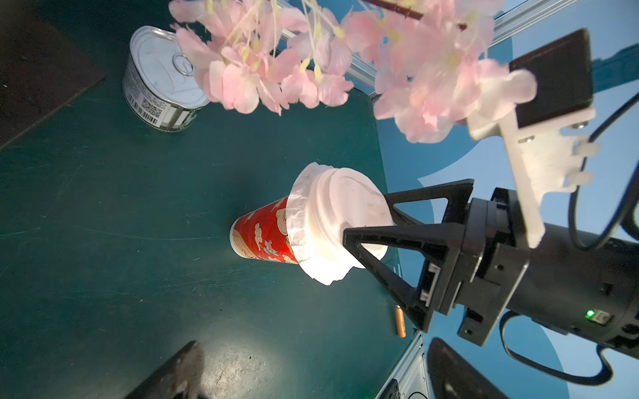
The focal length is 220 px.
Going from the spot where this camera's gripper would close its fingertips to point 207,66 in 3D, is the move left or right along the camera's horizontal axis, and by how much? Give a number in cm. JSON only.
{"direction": "left", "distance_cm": 6.3}

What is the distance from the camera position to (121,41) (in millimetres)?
246

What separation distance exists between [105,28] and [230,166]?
179 millimetres

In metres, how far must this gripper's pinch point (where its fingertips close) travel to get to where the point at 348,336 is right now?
0.430

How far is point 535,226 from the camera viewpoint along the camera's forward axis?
0.117m

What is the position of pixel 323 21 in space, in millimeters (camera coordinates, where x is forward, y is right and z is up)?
(141, 4, 111)

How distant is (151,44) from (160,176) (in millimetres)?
124

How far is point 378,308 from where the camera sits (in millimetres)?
564

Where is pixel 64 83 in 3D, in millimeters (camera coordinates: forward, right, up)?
(209, -236, 112)

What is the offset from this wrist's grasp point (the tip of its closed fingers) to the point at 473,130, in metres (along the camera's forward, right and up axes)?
(0.017, 0.079, 0.088)

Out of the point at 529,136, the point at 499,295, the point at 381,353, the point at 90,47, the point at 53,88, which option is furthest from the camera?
the point at 381,353

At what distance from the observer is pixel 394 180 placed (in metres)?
0.690

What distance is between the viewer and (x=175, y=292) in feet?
0.845

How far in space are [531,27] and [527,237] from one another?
0.575 m

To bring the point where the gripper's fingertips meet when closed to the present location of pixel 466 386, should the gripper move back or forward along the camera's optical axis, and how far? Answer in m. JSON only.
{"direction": "back", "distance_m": 0.027}

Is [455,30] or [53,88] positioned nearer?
[455,30]

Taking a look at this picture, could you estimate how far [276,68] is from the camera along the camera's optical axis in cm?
13.9

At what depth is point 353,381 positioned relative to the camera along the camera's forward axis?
0.470 metres

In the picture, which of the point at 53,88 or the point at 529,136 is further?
the point at 53,88

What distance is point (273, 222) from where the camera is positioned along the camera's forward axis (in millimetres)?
235

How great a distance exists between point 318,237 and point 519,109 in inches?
5.45

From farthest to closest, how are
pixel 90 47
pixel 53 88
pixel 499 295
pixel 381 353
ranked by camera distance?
pixel 381 353 > pixel 90 47 > pixel 53 88 > pixel 499 295

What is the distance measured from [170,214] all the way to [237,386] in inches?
9.00

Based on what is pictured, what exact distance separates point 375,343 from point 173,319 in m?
0.461

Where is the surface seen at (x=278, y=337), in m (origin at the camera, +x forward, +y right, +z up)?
(0.349, -0.060, -0.187)

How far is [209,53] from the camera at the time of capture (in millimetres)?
124

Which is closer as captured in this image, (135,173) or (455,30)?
(455,30)
